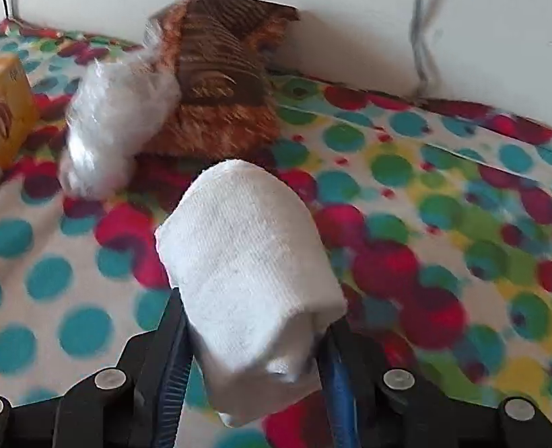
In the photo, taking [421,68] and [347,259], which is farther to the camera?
[421,68]

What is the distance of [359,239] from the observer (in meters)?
0.184

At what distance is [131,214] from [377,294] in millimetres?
119

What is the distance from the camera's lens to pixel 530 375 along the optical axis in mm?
140

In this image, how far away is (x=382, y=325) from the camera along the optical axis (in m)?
0.158

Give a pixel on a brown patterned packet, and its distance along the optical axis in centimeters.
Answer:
(223, 76), 19.0 centimeters

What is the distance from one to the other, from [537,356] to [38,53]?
1.363 feet

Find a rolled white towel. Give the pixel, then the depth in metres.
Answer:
[253, 278], 0.096 metres

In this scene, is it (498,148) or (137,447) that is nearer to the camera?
(137,447)

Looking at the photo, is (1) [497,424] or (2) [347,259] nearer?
(1) [497,424]

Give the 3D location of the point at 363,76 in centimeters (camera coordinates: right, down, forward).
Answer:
(5.8, -9.6, 25.5)

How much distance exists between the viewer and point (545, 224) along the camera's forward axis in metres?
0.188

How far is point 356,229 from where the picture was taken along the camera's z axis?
7.37 inches

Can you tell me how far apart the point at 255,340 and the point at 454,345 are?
0.099 m

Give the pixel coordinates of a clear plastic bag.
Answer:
[112, 130]

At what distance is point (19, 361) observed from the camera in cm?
14.1

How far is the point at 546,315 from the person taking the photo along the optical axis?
0.156 metres

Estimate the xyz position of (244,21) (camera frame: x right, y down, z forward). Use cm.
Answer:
(-1.8, -12.0, 22.4)

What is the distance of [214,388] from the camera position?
3.84 inches
